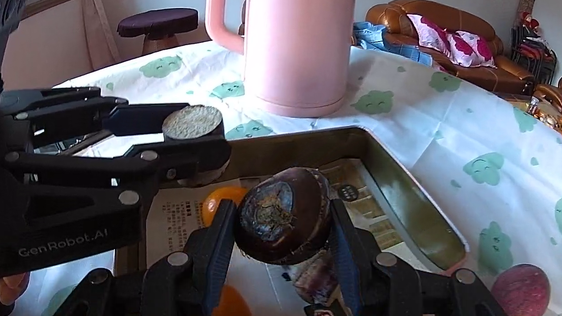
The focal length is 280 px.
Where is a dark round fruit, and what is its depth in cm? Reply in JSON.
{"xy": [283, 215], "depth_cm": 10.0}
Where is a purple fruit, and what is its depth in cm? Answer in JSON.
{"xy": [316, 280], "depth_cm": 13.4}
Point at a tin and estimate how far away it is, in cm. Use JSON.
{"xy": [415, 199], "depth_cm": 18.1}
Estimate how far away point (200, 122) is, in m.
0.146
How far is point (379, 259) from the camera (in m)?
0.075
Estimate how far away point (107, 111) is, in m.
0.133
